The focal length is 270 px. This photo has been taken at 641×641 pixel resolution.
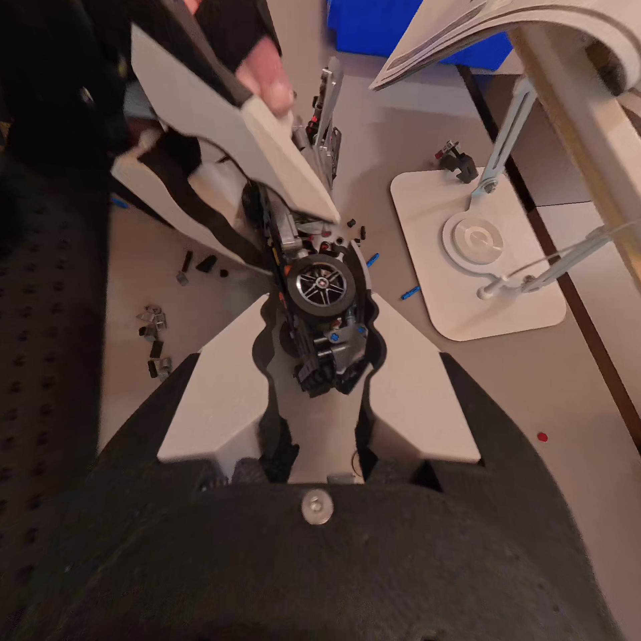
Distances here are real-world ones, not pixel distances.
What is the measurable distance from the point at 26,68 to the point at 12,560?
293 millimetres

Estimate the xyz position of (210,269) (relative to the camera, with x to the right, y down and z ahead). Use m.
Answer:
(-0.117, -0.054, 0.286)

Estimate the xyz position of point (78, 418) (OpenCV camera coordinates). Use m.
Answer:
(-0.198, 0.080, 0.220)

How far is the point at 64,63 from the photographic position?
0.104m

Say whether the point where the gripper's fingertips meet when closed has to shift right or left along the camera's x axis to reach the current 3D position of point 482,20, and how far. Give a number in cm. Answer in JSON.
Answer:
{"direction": "right", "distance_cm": 8.8}

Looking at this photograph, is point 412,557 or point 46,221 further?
point 46,221

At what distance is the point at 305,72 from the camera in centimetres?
39.3

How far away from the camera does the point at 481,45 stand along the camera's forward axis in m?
0.404

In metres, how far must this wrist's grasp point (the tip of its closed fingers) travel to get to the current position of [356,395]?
0.145

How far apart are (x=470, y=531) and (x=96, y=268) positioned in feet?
1.111

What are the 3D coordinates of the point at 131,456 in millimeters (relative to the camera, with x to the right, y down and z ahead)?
(-43, 31, 61)

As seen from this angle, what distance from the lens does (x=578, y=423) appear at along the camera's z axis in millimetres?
275

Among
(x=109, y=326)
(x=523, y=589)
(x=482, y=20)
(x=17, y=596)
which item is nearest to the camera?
(x=523, y=589)

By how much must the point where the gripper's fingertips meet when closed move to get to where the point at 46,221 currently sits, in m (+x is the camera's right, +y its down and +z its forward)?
(-0.267, -0.081, 0.109)

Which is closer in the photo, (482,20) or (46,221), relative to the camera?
(482,20)

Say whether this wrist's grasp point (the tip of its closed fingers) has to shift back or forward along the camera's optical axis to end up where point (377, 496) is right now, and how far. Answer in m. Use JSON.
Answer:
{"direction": "back", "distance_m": 0.102}

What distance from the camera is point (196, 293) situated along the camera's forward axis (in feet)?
0.911

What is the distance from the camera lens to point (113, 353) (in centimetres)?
25.2

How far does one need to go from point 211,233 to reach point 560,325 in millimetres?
374

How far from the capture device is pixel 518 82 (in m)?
0.220

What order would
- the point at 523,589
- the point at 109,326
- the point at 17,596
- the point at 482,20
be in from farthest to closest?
the point at 109,326
the point at 17,596
the point at 482,20
the point at 523,589

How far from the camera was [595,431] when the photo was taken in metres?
0.274

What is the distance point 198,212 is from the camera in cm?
15.9

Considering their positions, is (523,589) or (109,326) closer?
(523,589)

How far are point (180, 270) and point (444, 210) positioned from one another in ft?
1.049

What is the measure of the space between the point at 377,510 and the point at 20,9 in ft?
0.619

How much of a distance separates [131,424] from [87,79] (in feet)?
0.446
